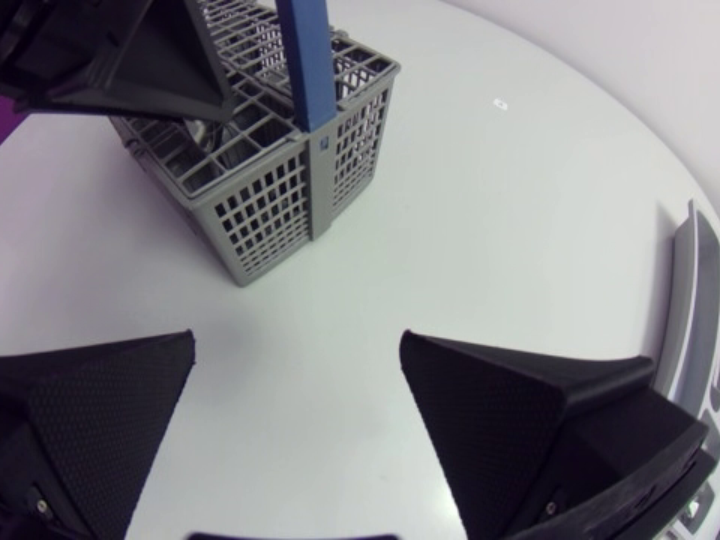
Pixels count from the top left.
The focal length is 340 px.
further back: pixel (137,444) or pixel (350,114) ... pixel (350,114)
distance camera to pixel (555,308) (m) ... 0.259
pixel (468,327) depth value (m) ... 0.245
nearest pick (pixel (581,137), pixel (329,45)) ... pixel (329,45)
viewer distance to pixel (176,168) (m) ... 0.137
